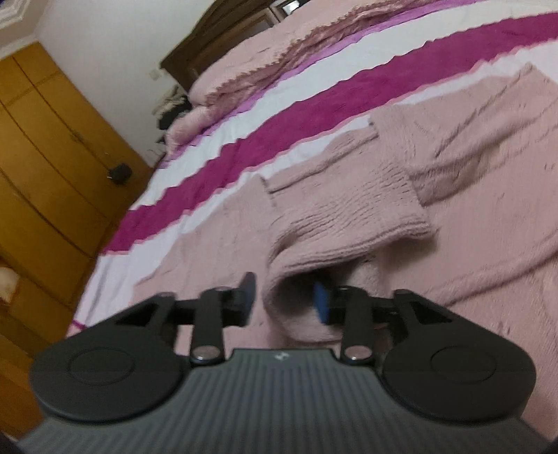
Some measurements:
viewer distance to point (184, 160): 79.2 cm.
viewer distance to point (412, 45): 38.8 cm.
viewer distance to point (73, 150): 168.9 cm.
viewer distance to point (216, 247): 27.9 cm.
